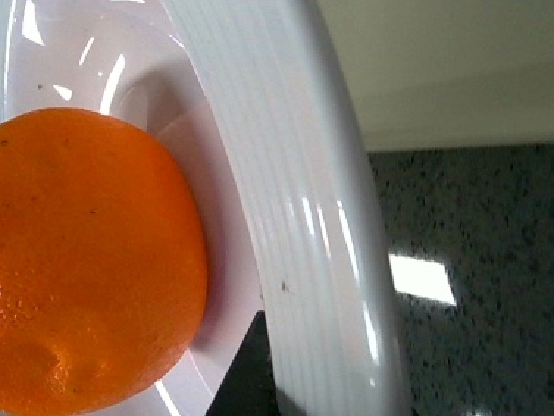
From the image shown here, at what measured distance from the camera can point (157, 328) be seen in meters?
0.127

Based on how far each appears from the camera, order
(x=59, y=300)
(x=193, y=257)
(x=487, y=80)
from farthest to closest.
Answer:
(x=487, y=80) > (x=193, y=257) > (x=59, y=300)

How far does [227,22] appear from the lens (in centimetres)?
6.5

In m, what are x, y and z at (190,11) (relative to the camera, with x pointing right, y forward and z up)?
(-0.011, 0.073, 0.025)

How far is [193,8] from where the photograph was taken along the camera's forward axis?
0.072m

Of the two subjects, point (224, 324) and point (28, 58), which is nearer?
point (224, 324)

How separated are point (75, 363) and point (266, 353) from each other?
51 mm

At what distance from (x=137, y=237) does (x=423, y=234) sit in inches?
4.28

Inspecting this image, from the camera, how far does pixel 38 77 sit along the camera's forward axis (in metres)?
0.179

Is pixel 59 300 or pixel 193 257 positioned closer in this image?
pixel 59 300

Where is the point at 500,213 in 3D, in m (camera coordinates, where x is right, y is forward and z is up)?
(0.064, 0.173, -0.002)

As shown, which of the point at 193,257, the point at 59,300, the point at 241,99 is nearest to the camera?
the point at 241,99

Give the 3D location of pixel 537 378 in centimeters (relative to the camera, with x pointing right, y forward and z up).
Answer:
(7.2, 16.8, -4.7)

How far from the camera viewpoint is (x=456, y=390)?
0.194m

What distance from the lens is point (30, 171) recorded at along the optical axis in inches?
4.78

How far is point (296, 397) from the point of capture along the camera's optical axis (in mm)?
72

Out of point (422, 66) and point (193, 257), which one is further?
point (422, 66)

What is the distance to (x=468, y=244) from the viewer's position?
185mm

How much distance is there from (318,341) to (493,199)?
0.411 feet

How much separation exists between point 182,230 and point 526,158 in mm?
96

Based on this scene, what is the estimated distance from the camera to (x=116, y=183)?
12.8 centimetres
